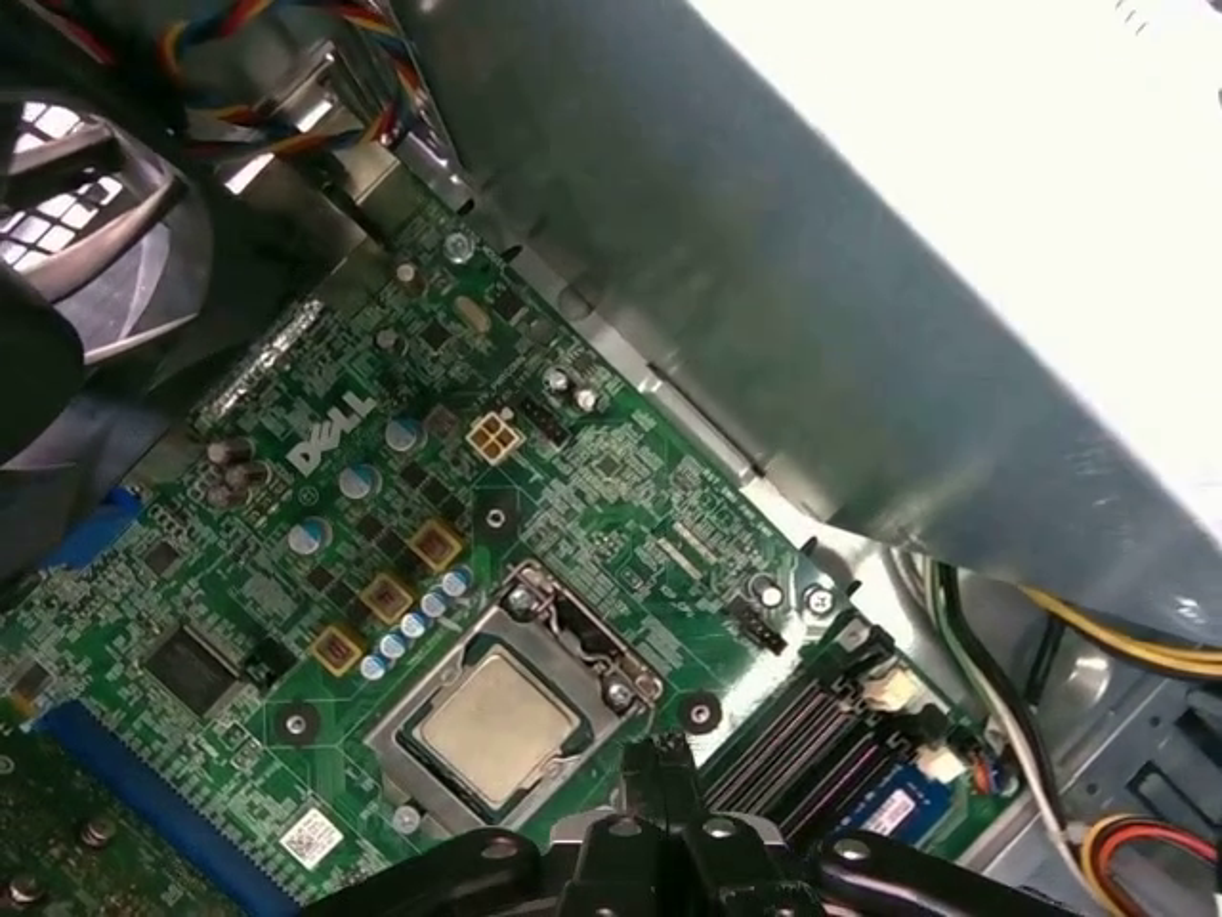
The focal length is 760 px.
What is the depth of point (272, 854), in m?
0.20
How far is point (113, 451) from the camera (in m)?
0.14
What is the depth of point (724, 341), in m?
0.13
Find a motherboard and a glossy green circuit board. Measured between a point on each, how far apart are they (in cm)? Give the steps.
Motherboard: pixel (440, 568), depth ≈ 19.1 cm
Glossy green circuit board: pixel (604, 495), depth ≈ 20.0 cm
Difference in the image plane ≈ 4.5 cm
Depth difference = 20.0 - 19.1 = 0.9 cm
Total distance = sqrt(difference in the image plane^2 + depth difference^2) = sqrt(4.5^2 + 0.9^2) = 4.6 cm
